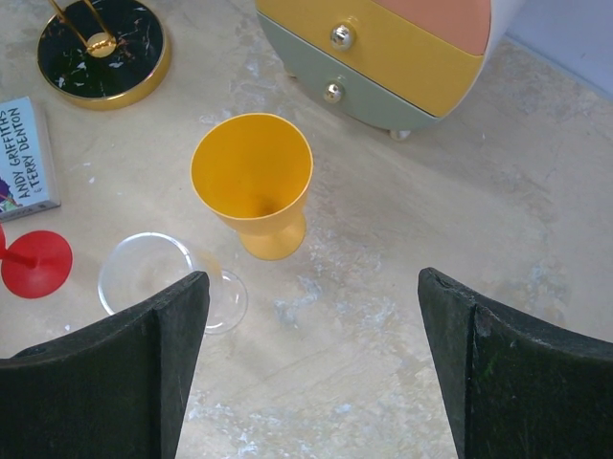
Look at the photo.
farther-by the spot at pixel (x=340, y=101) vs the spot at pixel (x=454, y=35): 146 mm
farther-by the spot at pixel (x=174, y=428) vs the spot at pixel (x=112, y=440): 34 mm
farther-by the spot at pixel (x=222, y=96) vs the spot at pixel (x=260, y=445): 96 mm
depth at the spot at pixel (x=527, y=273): 415 mm
